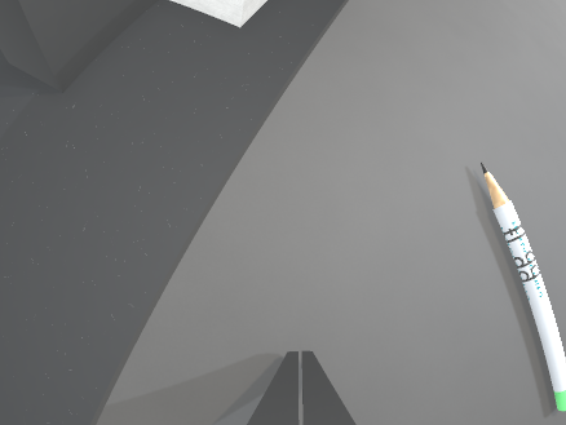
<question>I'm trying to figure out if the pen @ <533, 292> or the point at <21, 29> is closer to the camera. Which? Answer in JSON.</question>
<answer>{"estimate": "pen @ <533, 292>"}</answer>
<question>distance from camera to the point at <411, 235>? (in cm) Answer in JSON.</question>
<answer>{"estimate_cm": 11.5}</answer>
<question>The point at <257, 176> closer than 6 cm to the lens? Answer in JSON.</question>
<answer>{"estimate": false}</answer>
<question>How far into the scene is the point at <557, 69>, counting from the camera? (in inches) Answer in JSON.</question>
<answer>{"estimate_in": 7.4}</answer>
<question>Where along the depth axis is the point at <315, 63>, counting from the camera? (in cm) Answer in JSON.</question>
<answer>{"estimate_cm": 13.1}</answer>
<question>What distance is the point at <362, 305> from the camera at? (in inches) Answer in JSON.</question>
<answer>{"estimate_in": 4.1}</answer>
